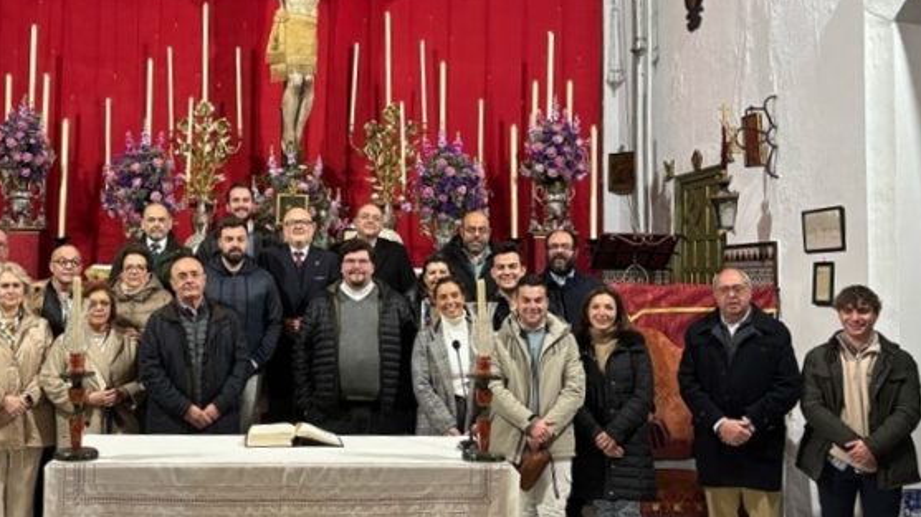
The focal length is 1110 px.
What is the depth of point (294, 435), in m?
3.918
